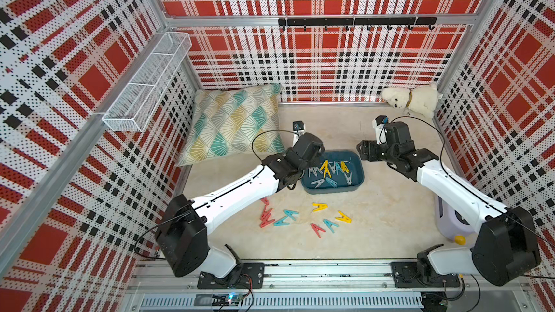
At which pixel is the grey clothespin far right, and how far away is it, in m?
(349, 179), 0.953 m
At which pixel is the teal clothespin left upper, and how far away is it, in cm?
(290, 213), 87.6 cm
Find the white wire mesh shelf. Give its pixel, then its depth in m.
(131, 110), 0.701 m
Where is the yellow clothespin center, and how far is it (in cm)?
(320, 206), 88.7 cm
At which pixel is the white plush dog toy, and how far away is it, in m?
(423, 100), 1.158 m
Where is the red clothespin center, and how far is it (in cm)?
(316, 229), 84.4 cm
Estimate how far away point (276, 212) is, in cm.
87.7
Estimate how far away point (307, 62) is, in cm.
111.6
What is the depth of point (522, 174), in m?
0.757
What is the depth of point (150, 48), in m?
0.824
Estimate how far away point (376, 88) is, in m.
1.245
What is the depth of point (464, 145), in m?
1.040
